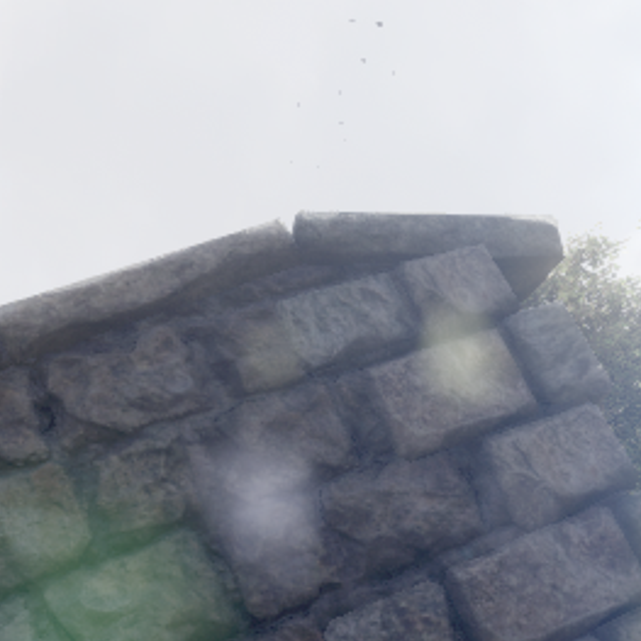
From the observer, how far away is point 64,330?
3073 millimetres

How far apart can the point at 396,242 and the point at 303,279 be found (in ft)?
1.48

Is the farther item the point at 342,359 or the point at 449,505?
the point at 342,359

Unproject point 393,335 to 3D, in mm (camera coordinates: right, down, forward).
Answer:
(311, 75, 3226)

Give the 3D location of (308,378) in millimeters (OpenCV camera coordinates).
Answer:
(-40, 246, 3104)

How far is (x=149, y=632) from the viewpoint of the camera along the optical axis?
2.52m

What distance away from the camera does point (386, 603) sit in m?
2.58

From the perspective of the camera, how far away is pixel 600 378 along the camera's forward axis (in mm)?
3214

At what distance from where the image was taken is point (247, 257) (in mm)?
3348

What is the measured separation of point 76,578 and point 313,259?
1581 mm

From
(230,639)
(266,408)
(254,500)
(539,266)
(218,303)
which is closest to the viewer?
(230,639)

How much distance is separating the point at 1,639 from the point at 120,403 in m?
0.91

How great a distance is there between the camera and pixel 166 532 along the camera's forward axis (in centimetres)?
272

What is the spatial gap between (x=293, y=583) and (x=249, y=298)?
1.20 metres

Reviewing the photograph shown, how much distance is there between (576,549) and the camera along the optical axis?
2.77 metres

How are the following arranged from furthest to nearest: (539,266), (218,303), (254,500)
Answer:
(539,266), (218,303), (254,500)

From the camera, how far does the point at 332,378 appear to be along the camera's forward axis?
10.2 ft

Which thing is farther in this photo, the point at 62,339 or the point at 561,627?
the point at 62,339

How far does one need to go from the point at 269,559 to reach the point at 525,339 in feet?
4.66

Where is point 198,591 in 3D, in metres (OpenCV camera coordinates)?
(-0.41, 0.93, 2.61)

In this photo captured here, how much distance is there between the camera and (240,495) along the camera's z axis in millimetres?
2813

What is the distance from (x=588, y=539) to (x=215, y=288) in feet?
5.83
